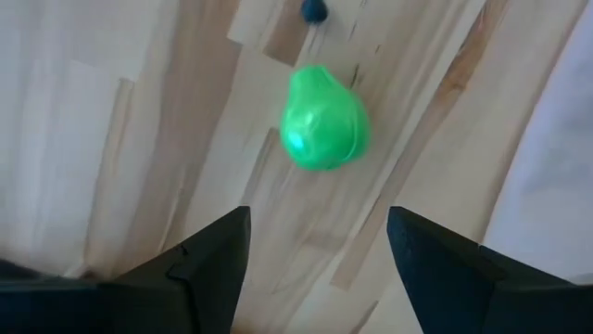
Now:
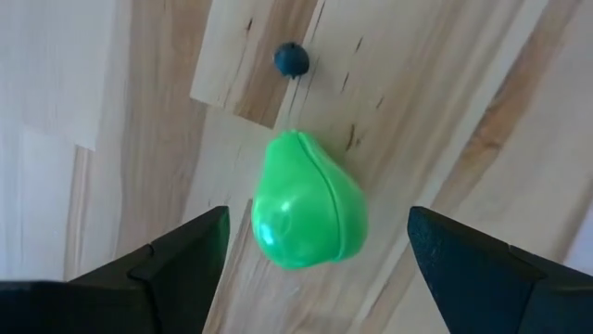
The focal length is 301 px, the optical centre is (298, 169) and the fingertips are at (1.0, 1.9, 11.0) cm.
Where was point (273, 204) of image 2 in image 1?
[301, 114]
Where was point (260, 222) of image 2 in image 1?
[290, 130]
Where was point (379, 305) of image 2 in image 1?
[369, 222]
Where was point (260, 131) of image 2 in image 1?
[284, 68]
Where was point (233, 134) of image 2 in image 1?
[261, 71]
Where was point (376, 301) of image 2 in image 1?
[367, 217]
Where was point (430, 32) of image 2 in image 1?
out of view
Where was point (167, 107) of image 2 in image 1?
[206, 45]
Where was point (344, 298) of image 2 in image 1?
[342, 215]
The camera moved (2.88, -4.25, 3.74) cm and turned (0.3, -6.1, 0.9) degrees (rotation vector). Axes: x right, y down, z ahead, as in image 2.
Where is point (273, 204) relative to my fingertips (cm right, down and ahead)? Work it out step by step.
In image 1: (301, 114)
Lens distortion: small
Without the rotation = (301, 114) rotated by (-0.3, 6.1, -0.9) degrees = (332, 115)
Shift in y = 115 - 204 = -89 px
Pixels from centre = 115 - 169 = -54 px
Depth = (focal length * move down - pixels from centre * move ahead) / shift = (301 * (-4.25) - (-54) * 3.74) / (-89) = (-1279.25 - (-201.96)) / (-89) = -1077.29 / (-89) = 12.1 cm
Right of the camera = (x - centre x) * depth / focal length = (273 - 298) * 12.1 / 301 = -1.0 cm
Down from the camera = (y - centre y) * depth / focal length = (204 - 169) * 12.1 / 301 = 1.4 cm
From the fingertips = (right, down, depth) - fingertips = (-1.0, 1.4, 12.1) - (1.0, 1.9, 11.0) = (-2.0, -0.5, 1.1) cm
If I closed now, would that point be between the fingertips? maybe
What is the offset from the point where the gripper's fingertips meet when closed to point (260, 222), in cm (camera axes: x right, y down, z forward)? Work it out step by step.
In image 1: (290, 130)
Lens distortion: small
Without the rotation = (290, 130) rotated by (-0.3, 6.1, -0.9) degrees = (321, 131)
Shift in y = 131 - 222 = -91 px
Pixels from centre = 131 - 169 = -38 px
Depth = (focal length * move down - pixels from centre * move ahead) / shift = (301 * (-4.25) - (-38) * 3.74) / (-91) = (-1279.25 - (-142.12)) / (-91) = -1137.13 / (-91) = 12.5 cm
Right of the camera = (x - centre x) * depth / focal length = (260 - 298) * 12.5 / 301 = -1.6 cm
Down from the camera = (y - centre y) * depth / focal length = (222 - 169) * 12.5 / 301 = 2.2 cm
From the fingertips = (right, down, depth) - fingertips = (-1.6, 2.2, 12.5) - (1.0, 1.9, 11.0) = (-2.6, 0.3, 1.5) cm
If I closed now, would that point be between the fingertips? maybe
